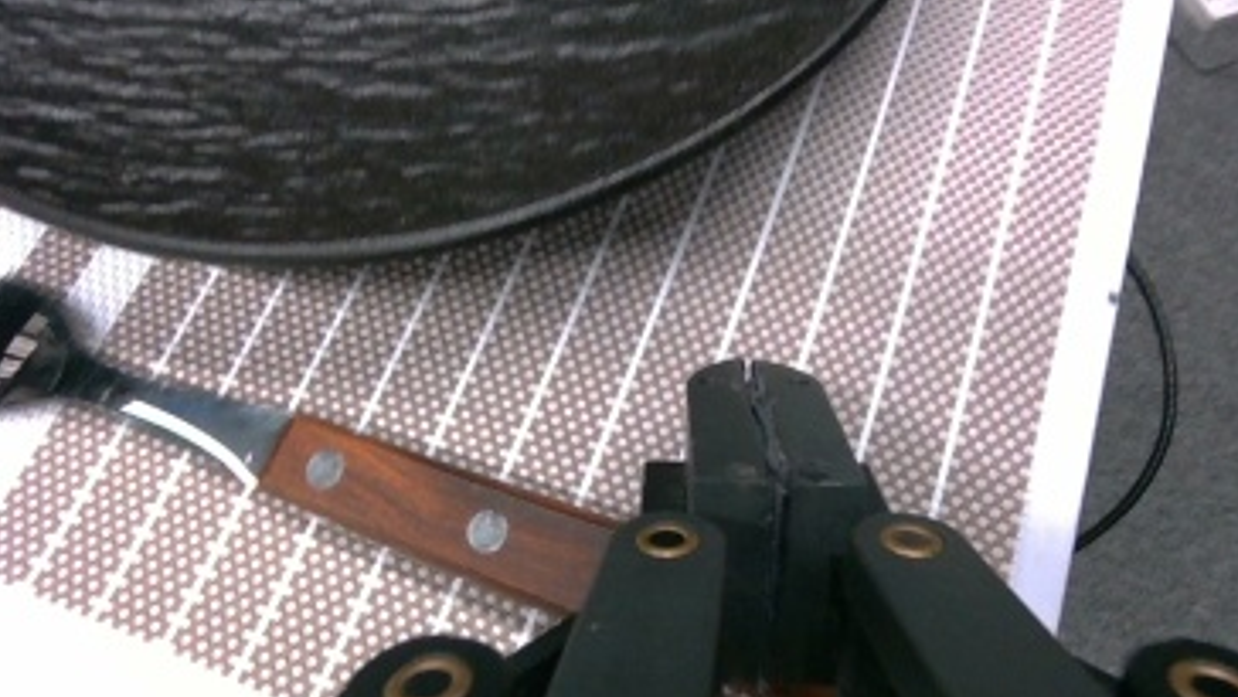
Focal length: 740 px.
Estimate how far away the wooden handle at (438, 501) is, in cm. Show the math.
Physical size ≈ 1.3 cm
Opposite edges: (418, 558), (450, 468)
Size in pixels = √((450 − 418)² + (558 − 468)²) = 96 px
Depth = focal length × physical size / size in pixels = 740 × 1.3 / 96 = 10.0 cm
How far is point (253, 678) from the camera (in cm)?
10.8
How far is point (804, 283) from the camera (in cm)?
12.4
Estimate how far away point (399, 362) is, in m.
0.122
